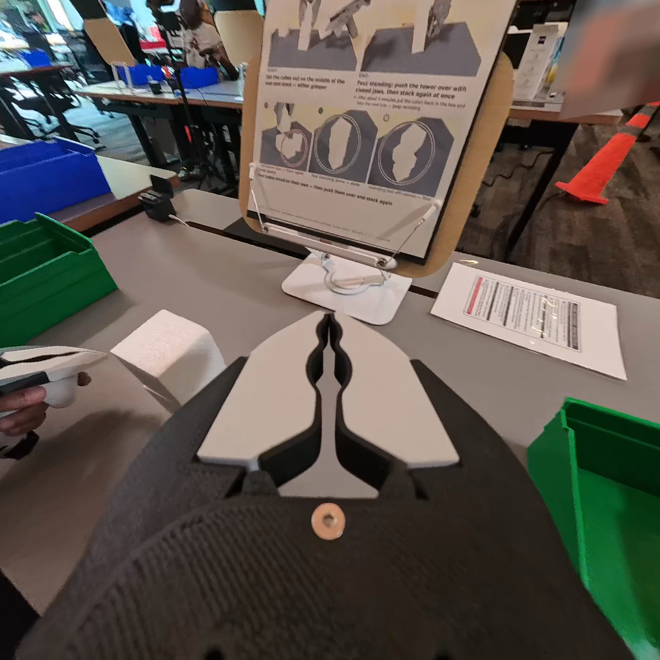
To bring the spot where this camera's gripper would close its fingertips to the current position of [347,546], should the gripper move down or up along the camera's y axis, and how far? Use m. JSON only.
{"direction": "down", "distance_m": 0.044}

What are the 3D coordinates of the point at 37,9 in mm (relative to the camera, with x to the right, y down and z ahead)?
(-4358, -4789, 4132)

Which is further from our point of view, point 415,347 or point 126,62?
point 126,62

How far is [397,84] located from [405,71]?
0.041 ft

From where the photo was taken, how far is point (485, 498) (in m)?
0.058

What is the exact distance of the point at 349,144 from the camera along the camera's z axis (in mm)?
342

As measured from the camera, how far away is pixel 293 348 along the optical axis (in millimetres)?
102

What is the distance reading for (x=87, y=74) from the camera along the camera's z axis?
3.860 metres

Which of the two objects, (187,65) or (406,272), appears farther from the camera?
(187,65)

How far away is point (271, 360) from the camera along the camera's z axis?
0.095m

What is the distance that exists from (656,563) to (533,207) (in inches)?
74.56

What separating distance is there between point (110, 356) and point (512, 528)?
54.6 cm

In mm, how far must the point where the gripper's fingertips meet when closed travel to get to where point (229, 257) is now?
545

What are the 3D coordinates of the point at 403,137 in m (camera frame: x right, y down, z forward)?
(0.083, -0.219, 0.315)

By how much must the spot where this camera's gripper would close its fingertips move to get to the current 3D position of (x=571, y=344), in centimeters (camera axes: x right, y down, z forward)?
(38.4, 3.1, 29.5)

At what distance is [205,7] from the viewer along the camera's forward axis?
228.2cm

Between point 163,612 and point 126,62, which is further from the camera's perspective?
point 126,62

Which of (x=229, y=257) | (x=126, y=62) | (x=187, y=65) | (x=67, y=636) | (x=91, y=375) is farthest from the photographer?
(x=187, y=65)

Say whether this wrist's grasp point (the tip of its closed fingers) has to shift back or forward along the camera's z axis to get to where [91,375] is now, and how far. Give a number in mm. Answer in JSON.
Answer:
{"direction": "forward", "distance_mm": 272}

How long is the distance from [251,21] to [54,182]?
1.525 m

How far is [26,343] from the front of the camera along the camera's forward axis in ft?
1.514

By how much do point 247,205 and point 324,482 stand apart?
410 millimetres

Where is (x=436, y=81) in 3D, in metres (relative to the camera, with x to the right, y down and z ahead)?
(0.111, -0.258, 0.288)

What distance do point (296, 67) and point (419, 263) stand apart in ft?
0.946

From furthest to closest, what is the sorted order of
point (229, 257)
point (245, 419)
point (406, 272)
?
point (229, 257)
point (406, 272)
point (245, 419)

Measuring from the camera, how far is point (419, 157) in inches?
12.33

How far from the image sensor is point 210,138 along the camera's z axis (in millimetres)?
2530
